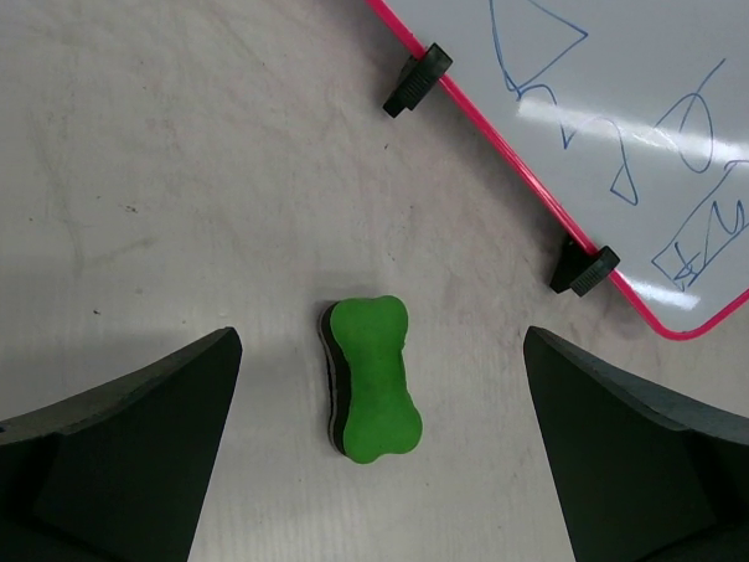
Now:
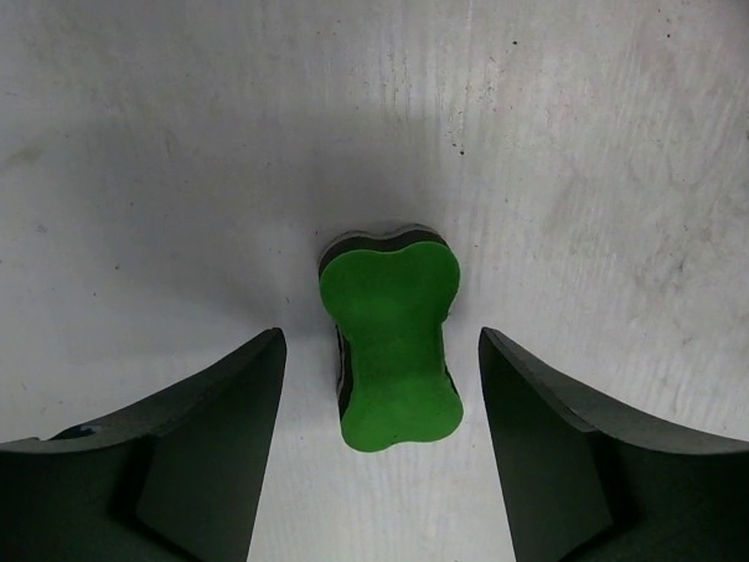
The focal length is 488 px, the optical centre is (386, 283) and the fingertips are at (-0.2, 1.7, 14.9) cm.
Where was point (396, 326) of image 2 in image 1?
[376, 351]
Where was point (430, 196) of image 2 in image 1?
[380, 283]
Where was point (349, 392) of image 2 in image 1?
[347, 407]
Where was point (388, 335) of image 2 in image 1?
[372, 357]
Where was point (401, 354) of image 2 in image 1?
[381, 372]
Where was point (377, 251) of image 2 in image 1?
[361, 299]
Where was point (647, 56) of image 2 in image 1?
[470, 219]
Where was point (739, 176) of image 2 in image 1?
[529, 281]
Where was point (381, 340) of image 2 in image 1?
[368, 360]
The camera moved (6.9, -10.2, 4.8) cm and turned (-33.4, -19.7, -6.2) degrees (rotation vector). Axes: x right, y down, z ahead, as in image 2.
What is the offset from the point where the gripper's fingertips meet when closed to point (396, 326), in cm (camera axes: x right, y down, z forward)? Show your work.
In image 1: (376, 351)
Lens distortion: small
With the camera's turn undone = (376, 351) rotated by (33.4, 19.7, 6.2) degrees = (572, 52)
Parallax in y = 52 - 326 = -274 px
Pixels from centre = 52 - 283 = -231 px
Depth = (focal length * move down - pixels from centre * move ahead) / parallax = (488 * (-10.2) - (-231) * 4.8) / (-274) = (-4977.6 - (-1108.8)) / (-274) = -3868.8 / (-274) = 14.1 cm
Right of the camera = (x - centre x) * depth / focal length = (396 - 386) * 14.1 / 488 = 0.3 cm
Down from the camera = (y - centre y) * depth / focal length = (326 - 283) * 14.1 / 488 = 1.2 cm
Offset = (right, down, depth) - fingertips = (0.3, 1.2, 14.1) - (-0.2, 1.7, 14.9) = (0.5, -0.5, -0.8) cm
Would closing now pinch that exact spot? yes
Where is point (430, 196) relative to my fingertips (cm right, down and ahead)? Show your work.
In image 1: (380, 283)
Lens distortion: small
With the camera's turn undone = (380, 283) rotated by (33.4, 19.7, 6.2) degrees = (596, -43)
Parallax in y = -43 - 196 = -239 px
Pixels from centre = -43 - 283 = -326 px
Depth = (focal length * move down - pixels from centre * move ahead) / parallax = (488 * (-10.2) - (-326) * 4.8) / (-239) = (-4977.6 - (-1564.8)) / (-239) = -3412.8 / (-239) = 14.3 cm
Right of the camera = (x - centre x) * depth / focal length = (430 - 386) * 14.3 / 488 = 1.3 cm
Down from the camera = (y - centre y) * depth / focal length = (196 - 283) * 14.3 / 488 = -2.5 cm
Offset = (right, down, depth) - fingertips = (1.3, -2.5, 14.3) - (-0.2, 1.7, 14.9) = (1.5, -4.2, -0.6) cm
Would closing now pinch that exact spot? no
